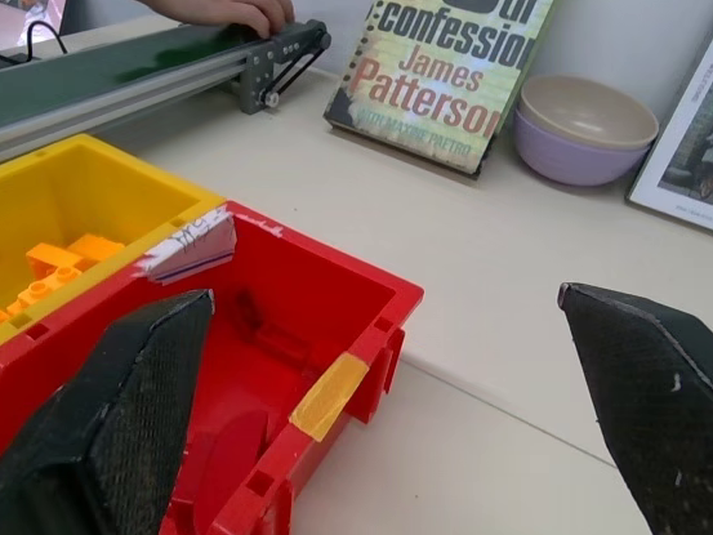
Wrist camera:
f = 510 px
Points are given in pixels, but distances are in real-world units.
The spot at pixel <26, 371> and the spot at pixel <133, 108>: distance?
~281 mm
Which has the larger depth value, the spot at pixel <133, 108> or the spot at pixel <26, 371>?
the spot at pixel <133, 108>
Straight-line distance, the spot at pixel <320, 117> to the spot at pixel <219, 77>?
~125 mm
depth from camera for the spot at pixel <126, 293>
~217 mm
